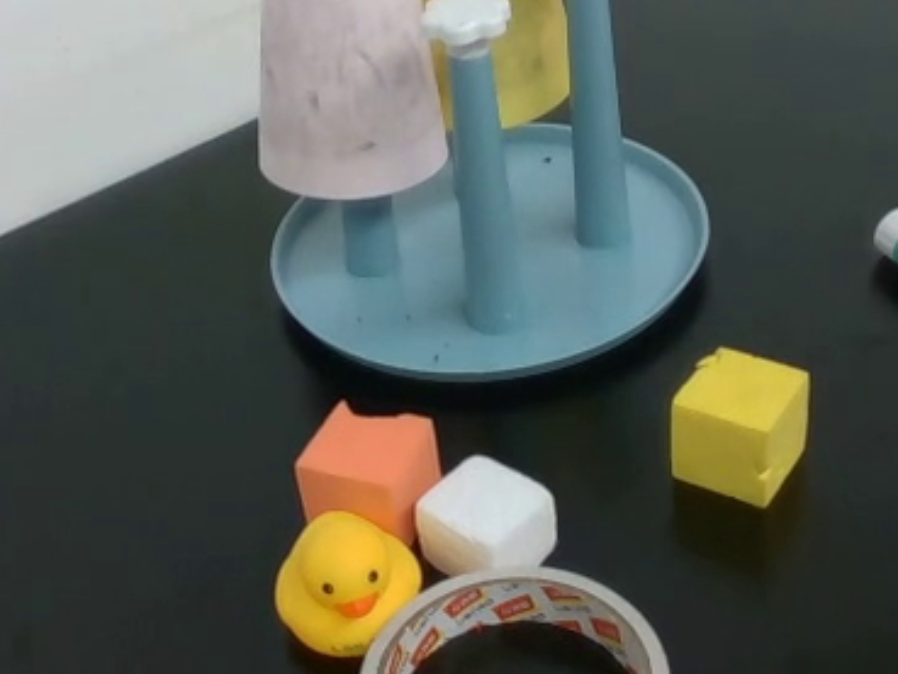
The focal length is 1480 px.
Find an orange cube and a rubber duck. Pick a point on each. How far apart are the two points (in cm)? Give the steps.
Orange cube: at (361, 465), depth: about 49.9 cm
Rubber duck: at (351, 575), depth: about 46.6 cm
Difference in the image plane: about 3.2 cm
Depth difference = 49.9 - 46.6 = 3.3 cm
Distance = sqrt(difference in the image plane^2 + depth difference^2) = sqrt(3.2^2 + 3.3^2) = 4.6 cm
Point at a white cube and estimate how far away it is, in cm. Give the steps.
Pixel: (485, 517)
Edge pixels: (417, 521), (554, 504)
Span in pixels = sqrt((554 - 417)^2 + (521 - 504)^2) = 138 px
Actual span: about 4.6 cm
Distance = focal length * actual span / span in pixels = 1480 * 4.6 / 138 = 49.3 cm
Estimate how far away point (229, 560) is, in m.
0.520
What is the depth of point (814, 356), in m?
0.583
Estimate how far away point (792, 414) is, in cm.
50.9
